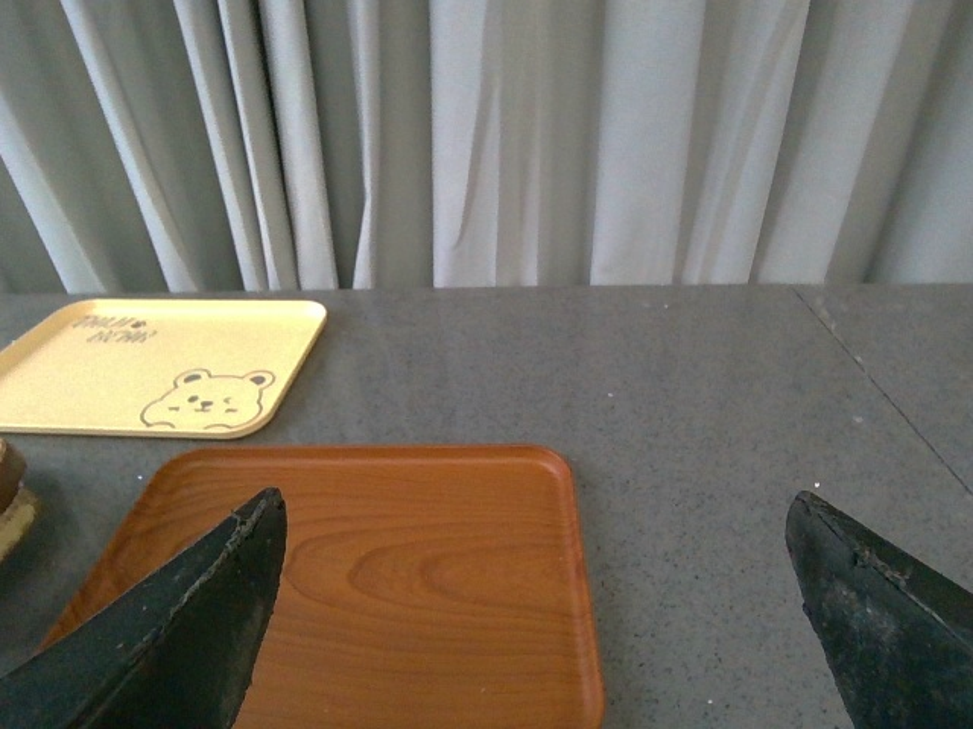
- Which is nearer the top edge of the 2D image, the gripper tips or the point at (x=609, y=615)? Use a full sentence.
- The gripper tips are closer to the top edge than the point at (x=609, y=615).
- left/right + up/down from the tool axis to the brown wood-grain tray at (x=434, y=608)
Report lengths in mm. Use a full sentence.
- Getting the TCP in line with the brown wood-grain tray takes 40 millimetres left and 228 millimetres down.
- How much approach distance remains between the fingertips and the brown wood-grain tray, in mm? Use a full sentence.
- Depth-wise, along the approach, the brown wood-grain tray lies in front of the fingers by 161 millimetres.
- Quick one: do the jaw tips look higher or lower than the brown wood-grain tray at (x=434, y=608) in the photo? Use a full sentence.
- In the photo, the jaw tips appear higher than the brown wood-grain tray at (x=434, y=608).
